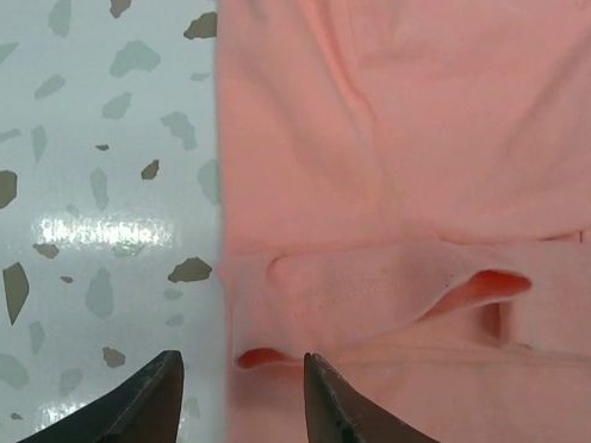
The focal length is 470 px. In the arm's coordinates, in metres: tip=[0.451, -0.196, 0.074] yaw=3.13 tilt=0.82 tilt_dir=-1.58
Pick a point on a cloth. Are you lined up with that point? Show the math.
Cloth: at (430, 155)
Where the gripper would land if lowered straight down: (243, 355)
Gap right in the image: about 0.082 m
Gap up in the image: about 0.082 m
Image right, in the arm's axes = (cos(yaw), sin(yaw)) = (cos(3.13), sin(3.13)) = (-1.000, 0.012)
Image up, in the arm's axes = (-sin(yaw), cos(yaw)) = (-0.012, -1.000)
Move = gap right * image right + gap up * image up = 0.082 * (-1.000, 0.012) + 0.082 * (-0.012, -1.000) = (-0.083, -0.081) m
Target = tip + move = (0.451, -0.196) + (-0.083, -0.081) = (0.368, -0.277) m
Length of the move = sqrt((-0.083)^2 + (-0.081)^2) = 0.116 m
Lined up (within 0.02 m)? 0.116 >= 0.02, so no
